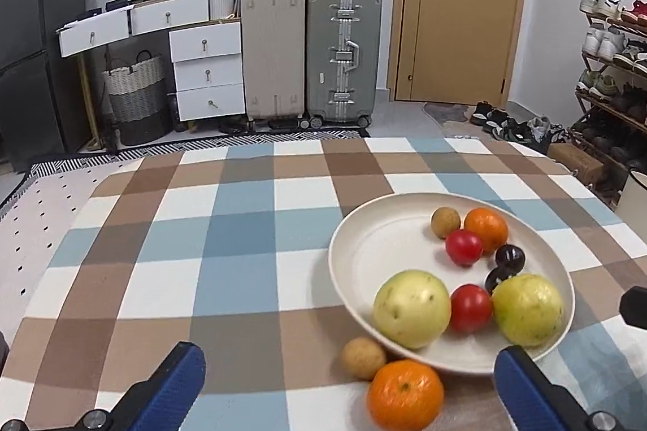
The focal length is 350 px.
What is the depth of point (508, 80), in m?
2.85
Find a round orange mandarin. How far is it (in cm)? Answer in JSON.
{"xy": [405, 396], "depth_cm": 20.2}
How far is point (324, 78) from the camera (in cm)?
200.6
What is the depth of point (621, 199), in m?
1.24
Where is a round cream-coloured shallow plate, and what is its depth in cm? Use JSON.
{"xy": [387, 239], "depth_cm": 37.5}
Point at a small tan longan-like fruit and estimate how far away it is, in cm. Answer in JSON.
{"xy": [363, 358], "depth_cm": 23.8}
